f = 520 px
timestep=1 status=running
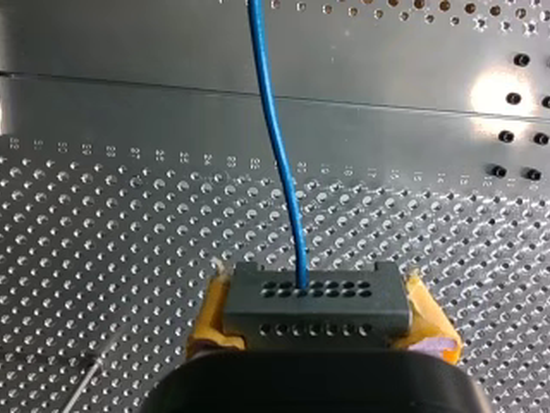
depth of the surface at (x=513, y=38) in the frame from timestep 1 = 40 cm
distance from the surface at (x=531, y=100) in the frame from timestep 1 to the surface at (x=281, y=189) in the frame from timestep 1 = 22 cm
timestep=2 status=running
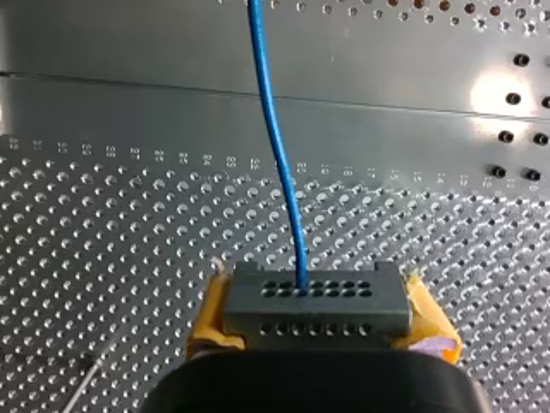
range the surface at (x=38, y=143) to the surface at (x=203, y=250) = 16 cm
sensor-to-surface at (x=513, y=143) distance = 42 cm
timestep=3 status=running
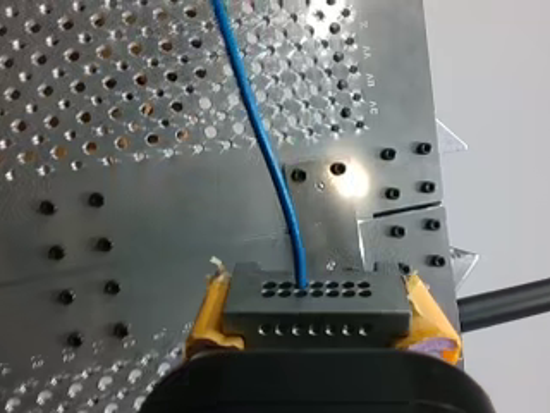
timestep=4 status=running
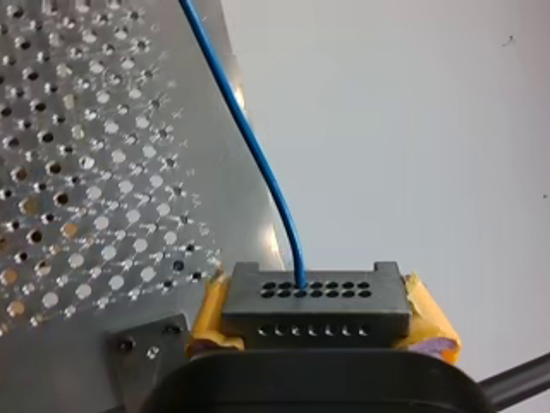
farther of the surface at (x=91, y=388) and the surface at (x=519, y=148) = The surface at (x=519, y=148)
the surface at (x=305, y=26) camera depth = 106 cm
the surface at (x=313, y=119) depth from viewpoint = 105 cm
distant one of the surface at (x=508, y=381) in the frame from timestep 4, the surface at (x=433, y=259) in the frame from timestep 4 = The surface at (x=433, y=259) in the frame from timestep 4
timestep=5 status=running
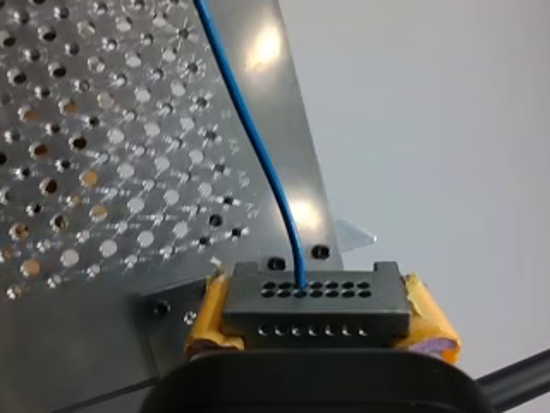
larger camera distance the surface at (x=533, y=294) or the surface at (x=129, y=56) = The surface at (x=533, y=294)
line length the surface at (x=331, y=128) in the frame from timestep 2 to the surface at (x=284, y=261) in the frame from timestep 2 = 12 cm
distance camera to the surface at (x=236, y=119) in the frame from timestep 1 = 43 cm
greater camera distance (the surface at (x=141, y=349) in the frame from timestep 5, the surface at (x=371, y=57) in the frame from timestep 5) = The surface at (x=371, y=57) in the frame from timestep 5
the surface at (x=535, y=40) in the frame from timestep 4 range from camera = 119 cm
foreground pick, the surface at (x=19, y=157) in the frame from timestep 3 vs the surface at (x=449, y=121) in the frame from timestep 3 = The surface at (x=19, y=157) in the frame from timestep 3
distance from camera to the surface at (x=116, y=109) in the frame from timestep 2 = 43 cm
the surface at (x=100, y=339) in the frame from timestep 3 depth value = 36 cm
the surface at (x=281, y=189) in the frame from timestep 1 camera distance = 45 cm
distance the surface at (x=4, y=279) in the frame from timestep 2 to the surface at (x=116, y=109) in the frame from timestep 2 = 19 cm
